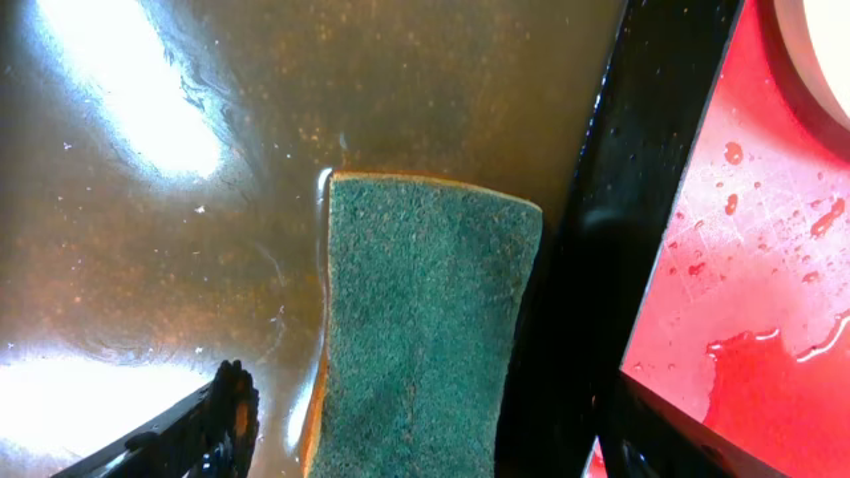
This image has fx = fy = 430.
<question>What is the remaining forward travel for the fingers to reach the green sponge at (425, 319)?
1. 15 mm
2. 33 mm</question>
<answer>1</answer>
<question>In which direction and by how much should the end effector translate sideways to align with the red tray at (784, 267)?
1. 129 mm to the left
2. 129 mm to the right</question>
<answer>2</answer>
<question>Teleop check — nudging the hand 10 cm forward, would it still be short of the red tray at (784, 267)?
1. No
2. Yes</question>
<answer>1</answer>
